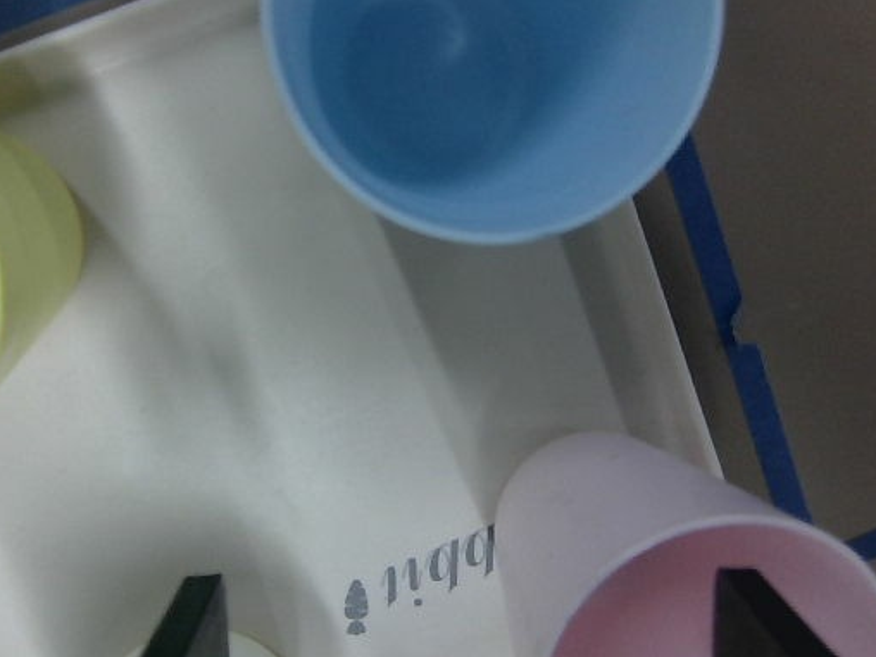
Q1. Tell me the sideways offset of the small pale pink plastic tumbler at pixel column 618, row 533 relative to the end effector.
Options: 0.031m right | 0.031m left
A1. 0.031m right

